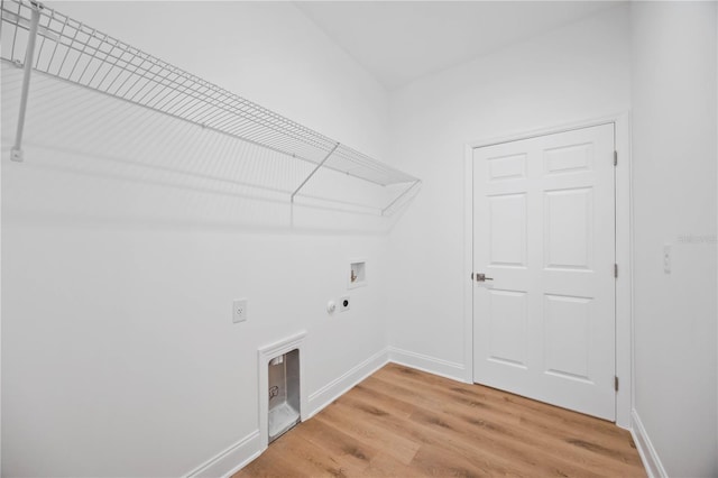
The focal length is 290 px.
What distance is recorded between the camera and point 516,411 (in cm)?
199

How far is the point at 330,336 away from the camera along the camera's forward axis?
2145 mm

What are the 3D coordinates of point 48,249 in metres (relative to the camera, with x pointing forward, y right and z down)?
(0.96, -1.03, 0.04)

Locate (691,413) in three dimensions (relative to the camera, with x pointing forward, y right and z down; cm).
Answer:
(109, 126, 66)

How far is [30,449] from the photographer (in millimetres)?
935

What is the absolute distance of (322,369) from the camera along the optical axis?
2.06 meters

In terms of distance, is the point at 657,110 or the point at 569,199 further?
the point at 569,199

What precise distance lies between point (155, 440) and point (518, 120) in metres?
2.91

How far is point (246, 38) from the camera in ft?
5.22

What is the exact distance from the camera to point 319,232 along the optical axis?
2057 mm

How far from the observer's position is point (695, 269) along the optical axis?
1.08 meters

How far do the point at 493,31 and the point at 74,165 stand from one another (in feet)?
8.48

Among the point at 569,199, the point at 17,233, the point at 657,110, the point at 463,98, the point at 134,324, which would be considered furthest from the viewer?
the point at 463,98

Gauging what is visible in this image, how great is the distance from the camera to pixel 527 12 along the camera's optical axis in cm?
193

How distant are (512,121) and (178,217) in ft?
7.74

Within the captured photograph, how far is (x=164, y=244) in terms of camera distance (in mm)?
1252

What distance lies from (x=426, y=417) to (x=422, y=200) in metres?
1.72

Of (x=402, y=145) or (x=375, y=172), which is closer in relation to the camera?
(x=375, y=172)

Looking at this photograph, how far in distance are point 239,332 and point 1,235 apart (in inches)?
37.4

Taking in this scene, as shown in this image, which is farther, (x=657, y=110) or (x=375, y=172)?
(x=375, y=172)

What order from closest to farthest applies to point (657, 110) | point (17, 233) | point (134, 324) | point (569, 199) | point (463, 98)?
point (17, 233)
point (134, 324)
point (657, 110)
point (569, 199)
point (463, 98)

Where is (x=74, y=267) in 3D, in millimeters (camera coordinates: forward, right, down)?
(1010, -996, 100)

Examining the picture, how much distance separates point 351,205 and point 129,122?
151cm
